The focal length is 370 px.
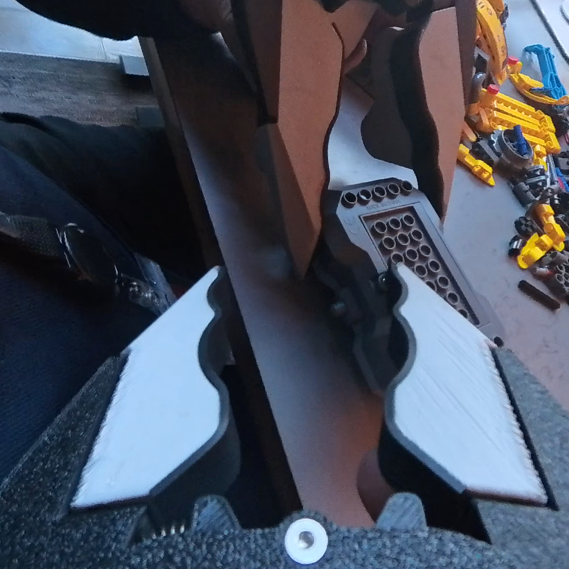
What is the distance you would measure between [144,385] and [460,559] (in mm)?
67

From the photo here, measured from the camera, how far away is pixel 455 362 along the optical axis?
3.34 inches

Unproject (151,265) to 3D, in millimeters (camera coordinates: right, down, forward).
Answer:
(-73, -9, 214)

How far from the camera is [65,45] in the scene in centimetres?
114.2

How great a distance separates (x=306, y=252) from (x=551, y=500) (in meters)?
0.119

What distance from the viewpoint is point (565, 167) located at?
0.308 metres

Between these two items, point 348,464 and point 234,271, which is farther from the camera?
point 234,271

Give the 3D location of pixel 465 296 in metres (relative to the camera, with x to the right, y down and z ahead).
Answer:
(0.079, 0.006, 0.154)

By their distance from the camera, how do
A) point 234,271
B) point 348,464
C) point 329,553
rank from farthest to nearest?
point 234,271
point 348,464
point 329,553

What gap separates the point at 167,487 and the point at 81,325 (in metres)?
0.100

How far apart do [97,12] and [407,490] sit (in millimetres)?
262

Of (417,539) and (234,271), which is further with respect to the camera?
(234,271)

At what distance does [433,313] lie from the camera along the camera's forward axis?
0.100m

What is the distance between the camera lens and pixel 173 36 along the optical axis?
0.720 feet

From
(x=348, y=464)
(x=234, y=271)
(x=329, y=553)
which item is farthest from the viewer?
(x=234, y=271)

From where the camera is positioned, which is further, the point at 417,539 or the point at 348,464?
the point at 348,464

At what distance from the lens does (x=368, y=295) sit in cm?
14.8

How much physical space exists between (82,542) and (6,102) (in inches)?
48.76

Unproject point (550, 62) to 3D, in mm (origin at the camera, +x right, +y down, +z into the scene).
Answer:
(275, -224, 374)

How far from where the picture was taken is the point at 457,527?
60mm

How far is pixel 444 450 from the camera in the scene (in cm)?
6.5

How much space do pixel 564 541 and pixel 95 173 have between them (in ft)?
0.961

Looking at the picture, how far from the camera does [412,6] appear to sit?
14.9 centimetres
